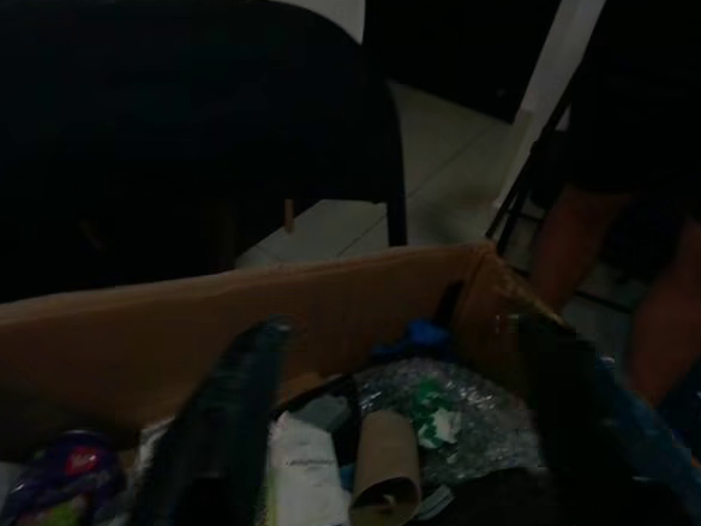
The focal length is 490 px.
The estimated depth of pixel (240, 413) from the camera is 78 millimeters.
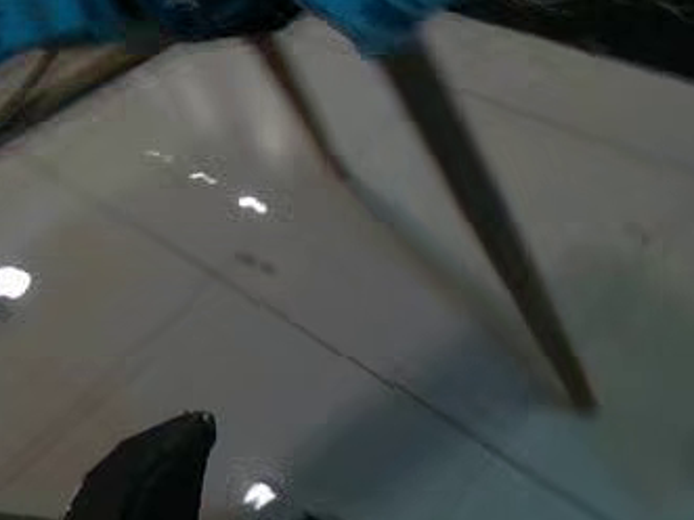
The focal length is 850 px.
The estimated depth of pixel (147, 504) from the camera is 85 millimeters.
